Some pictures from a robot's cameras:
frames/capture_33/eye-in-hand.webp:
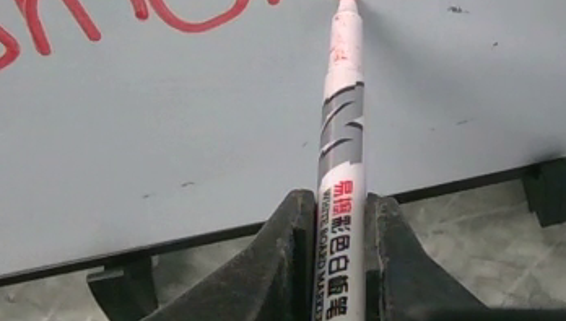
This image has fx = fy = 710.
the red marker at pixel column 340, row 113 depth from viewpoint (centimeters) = 15.4
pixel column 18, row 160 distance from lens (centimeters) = 21.8
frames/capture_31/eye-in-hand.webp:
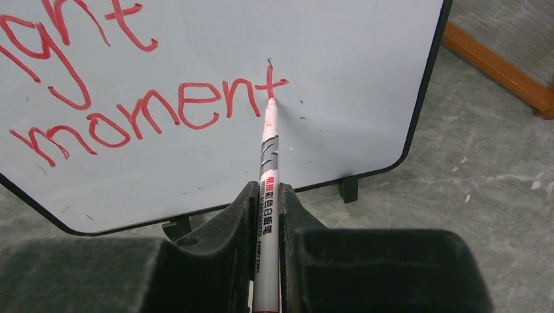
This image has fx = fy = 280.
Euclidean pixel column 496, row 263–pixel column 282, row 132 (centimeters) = 25.3
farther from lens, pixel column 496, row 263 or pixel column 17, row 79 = pixel column 496, row 263
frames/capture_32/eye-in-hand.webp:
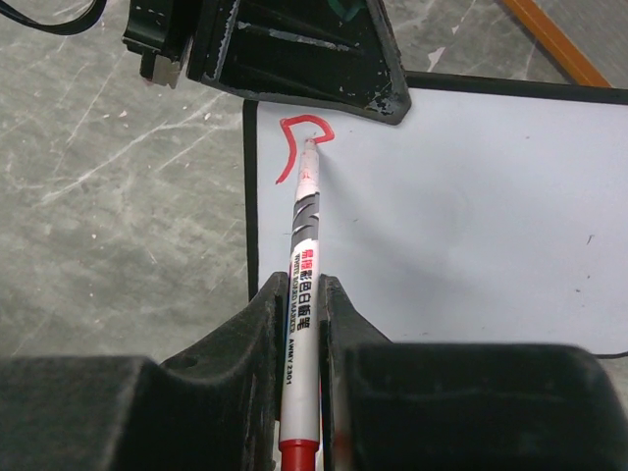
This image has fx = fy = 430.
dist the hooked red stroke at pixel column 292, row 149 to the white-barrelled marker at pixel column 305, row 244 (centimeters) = 5.7
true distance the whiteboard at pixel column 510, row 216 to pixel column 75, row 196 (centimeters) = 30.9
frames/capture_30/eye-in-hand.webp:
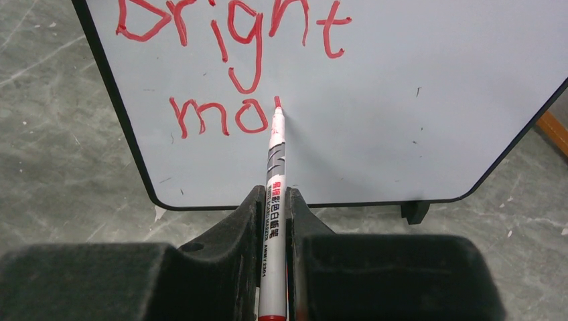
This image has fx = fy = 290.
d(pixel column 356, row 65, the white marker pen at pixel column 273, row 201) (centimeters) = 9.7
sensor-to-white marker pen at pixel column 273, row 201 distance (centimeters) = 13.8
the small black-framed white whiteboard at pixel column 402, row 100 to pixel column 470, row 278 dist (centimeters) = 18.0
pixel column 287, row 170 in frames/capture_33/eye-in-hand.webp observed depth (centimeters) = 22.8
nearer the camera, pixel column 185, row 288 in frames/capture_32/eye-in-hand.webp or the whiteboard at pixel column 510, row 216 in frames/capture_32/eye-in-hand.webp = whiteboard at pixel column 510, row 216 in frames/capture_32/eye-in-hand.webp
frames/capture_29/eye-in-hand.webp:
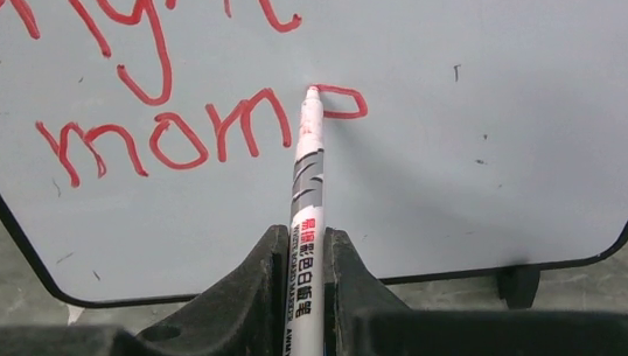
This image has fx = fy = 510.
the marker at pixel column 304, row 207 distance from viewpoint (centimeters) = 14.6
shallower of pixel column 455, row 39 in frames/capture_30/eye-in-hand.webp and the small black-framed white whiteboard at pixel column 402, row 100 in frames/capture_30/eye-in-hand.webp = pixel column 455, row 39 in frames/capture_30/eye-in-hand.webp
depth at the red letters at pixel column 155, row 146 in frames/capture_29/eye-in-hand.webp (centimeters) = 20.4
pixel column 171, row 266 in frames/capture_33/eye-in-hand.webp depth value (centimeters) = 27.9
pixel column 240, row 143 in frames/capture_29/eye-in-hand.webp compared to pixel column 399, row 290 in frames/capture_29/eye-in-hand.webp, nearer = pixel column 240, row 143 in frames/capture_29/eye-in-hand.webp
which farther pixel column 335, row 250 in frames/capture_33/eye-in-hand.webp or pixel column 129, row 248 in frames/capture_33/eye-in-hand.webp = pixel column 129, row 248 in frames/capture_33/eye-in-hand.webp
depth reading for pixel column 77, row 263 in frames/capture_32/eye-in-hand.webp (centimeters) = 32.4
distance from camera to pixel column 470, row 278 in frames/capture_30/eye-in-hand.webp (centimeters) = 3.2
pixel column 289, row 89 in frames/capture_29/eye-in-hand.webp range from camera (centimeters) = 18.8
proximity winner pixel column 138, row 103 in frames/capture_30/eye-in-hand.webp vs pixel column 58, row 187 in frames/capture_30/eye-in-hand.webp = pixel column 138, row 103 in frames/capture_30/eye-in-hand.webp
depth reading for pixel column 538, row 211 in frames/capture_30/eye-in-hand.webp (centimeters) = 33.6
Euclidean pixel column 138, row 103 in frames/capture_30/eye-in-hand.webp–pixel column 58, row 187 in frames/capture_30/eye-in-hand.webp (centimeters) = 15.7
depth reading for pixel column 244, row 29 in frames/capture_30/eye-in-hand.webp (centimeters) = 15.4
